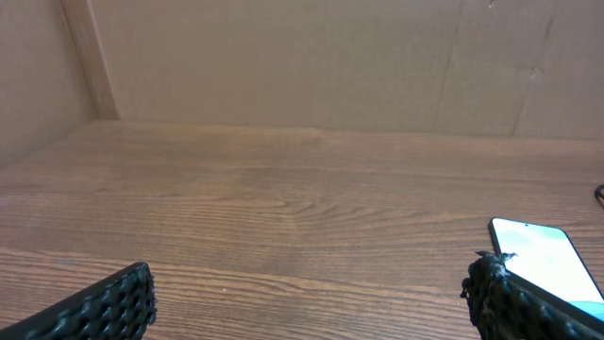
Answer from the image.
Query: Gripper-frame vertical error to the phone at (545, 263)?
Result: The up/down move of the end effector in its own frame that lines it up with the phone at (545, 263) is 5.7 inches down.
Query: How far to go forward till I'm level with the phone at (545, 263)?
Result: The gripper's remaining advance to be level with the phone at (545, 263) is 6.3 inches.
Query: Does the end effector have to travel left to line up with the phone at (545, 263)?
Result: No.
